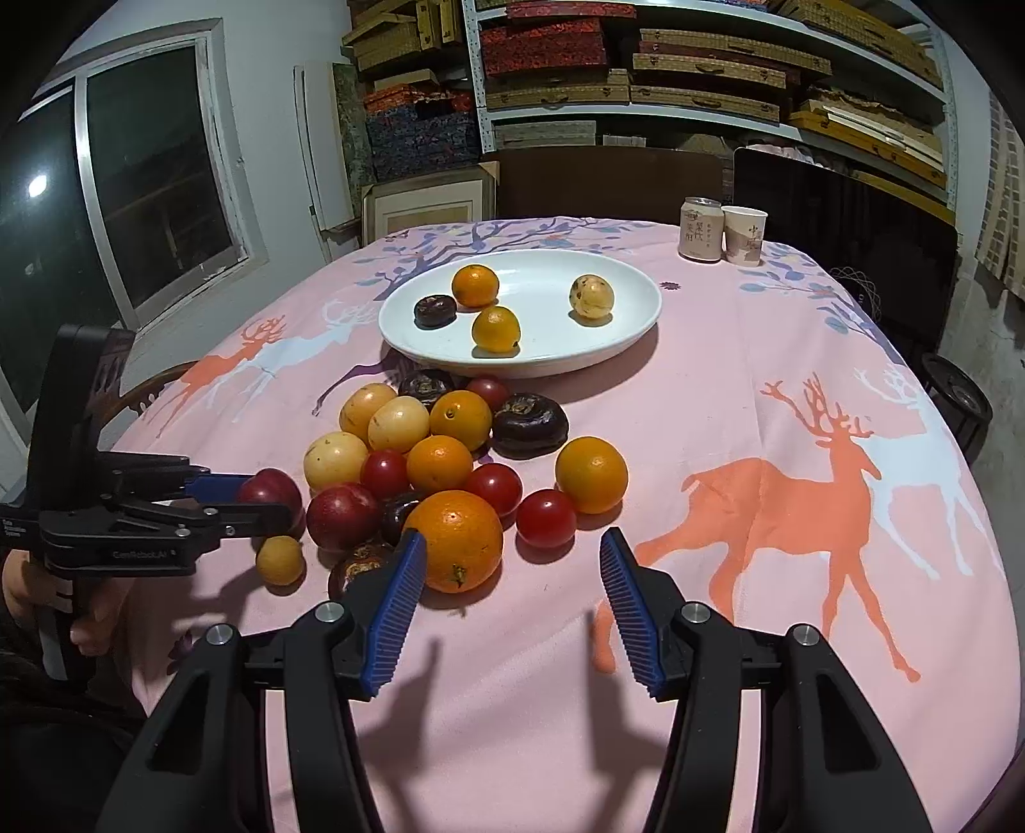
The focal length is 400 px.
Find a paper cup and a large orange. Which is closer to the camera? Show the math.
Paper cup: at (745, 223), depth ≈ 42.4 cm
Large orange: at (460, 527), depth ≈ 15.9 cm
Comparison: 15.9 < 42.4
Answer: large orange
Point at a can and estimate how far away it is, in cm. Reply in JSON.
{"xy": [699, 215], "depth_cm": 43.9}
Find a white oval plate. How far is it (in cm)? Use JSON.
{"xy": [535, 279], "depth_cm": 42.3}
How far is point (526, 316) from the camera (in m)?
0.36
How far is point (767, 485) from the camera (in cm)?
18.9
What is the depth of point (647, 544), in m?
0.17
